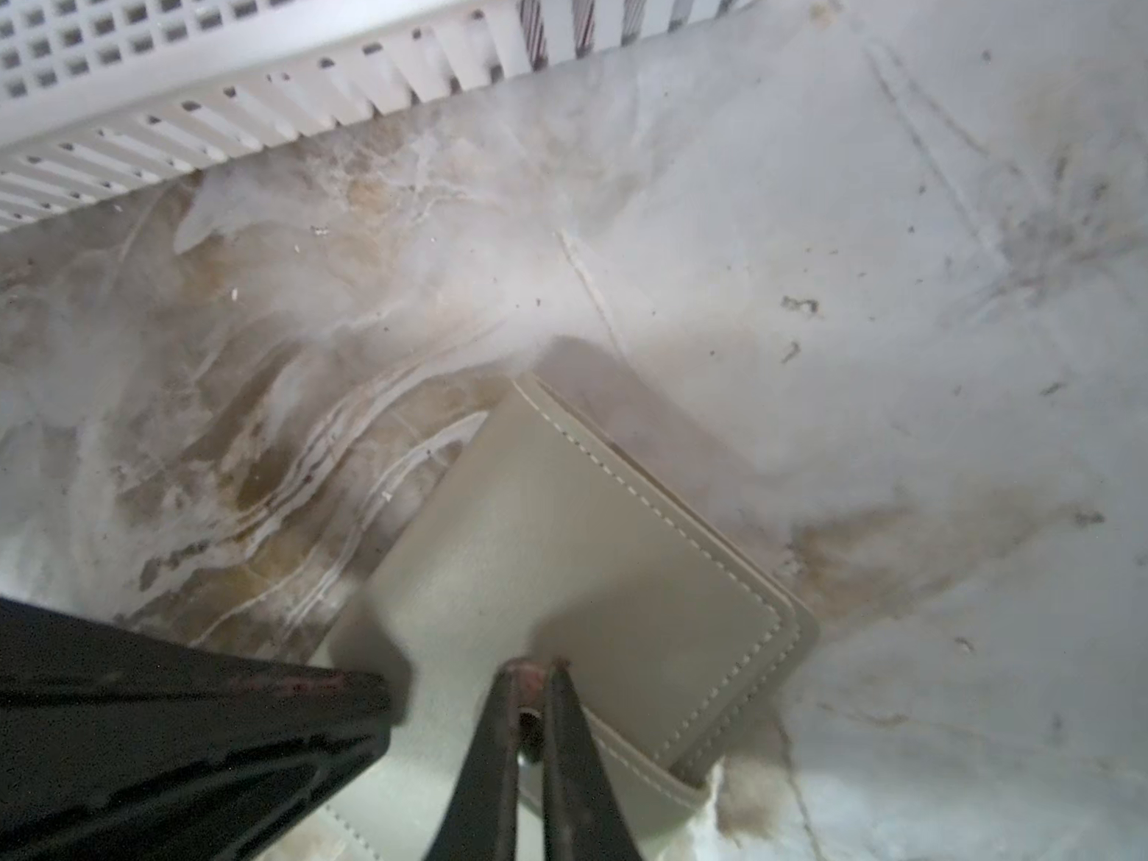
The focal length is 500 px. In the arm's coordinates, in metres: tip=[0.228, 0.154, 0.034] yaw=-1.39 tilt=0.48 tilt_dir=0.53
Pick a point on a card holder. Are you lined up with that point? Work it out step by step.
Card holder: pixel (586, 575)
Where the gripper would land: (552, 644)
Error right in the image ≈ 0.009 m
Error up in the image ≈ 0.022 m
Image right, in the arm's axes = (cos(yaw), sin(yaw)) = (cos(-1.39), sin(-1.39)) = (0.180, -0.984)
Image up, in the arm's axes = (-sin(yaw), cos(yaw)) = (0.984, 0.180)
Move = error right × image right + error up × image up = 0.009 × (0.180, -0.984) + 0.022 × (0.984, 0.180) = (0.023, -0.005) m
New position = tip + move = (0.228, 0.154) + (0.023, -0.005) = (0.251, 0.149) m
Distance to move = √(0.023² + (-0.005)²) = 0.024 m
Lined up (within 0.02 m)? 0.024 ≥ 0.02, so no
